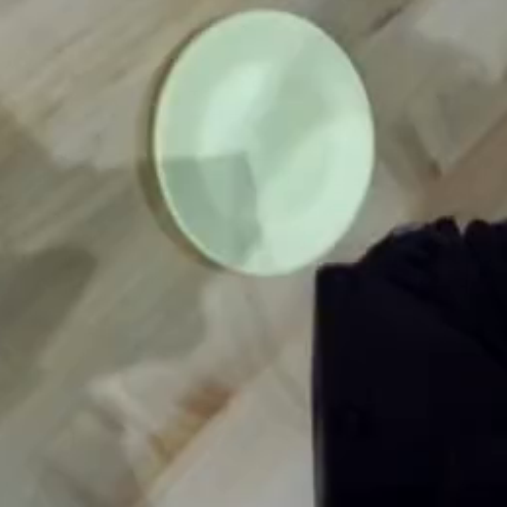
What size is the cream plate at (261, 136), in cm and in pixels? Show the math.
True span ≈ 11.5 cm
Edges: (263, 10), (263, 275)
Span in the image = 275 − 10 = 265 px
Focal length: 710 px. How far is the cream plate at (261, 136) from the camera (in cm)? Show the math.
Distance = focal length × true span / span in the image = 710 × 11.5 / 265 = 30.8 cm
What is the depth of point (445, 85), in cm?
38.9
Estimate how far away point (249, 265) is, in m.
0.310
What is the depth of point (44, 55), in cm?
26.2
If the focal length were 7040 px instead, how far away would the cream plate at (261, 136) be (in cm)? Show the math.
Distance = focal length × true span / span in the image = 7040 × 11.5 / 265 = 305.5 cm
